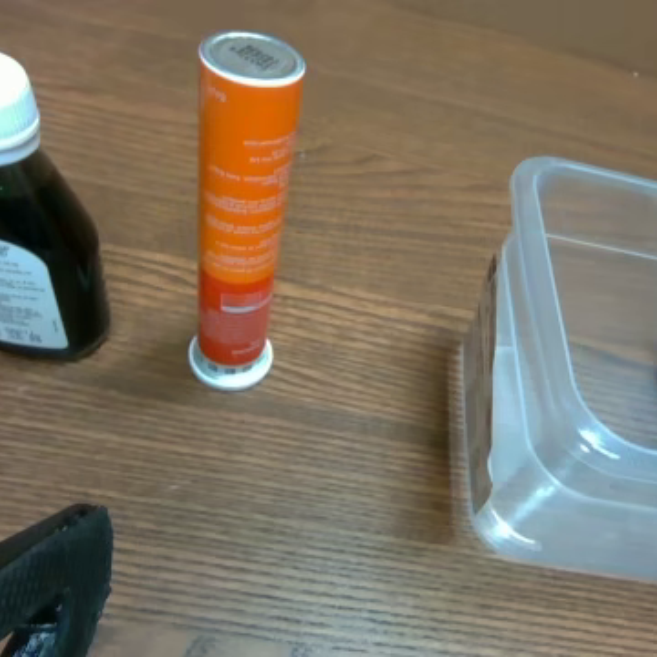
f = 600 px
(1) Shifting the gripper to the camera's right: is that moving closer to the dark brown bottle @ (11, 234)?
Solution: no
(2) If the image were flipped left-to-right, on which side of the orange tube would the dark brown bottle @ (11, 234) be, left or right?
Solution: right
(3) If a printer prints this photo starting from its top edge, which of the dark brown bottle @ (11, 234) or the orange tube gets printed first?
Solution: the orange tube
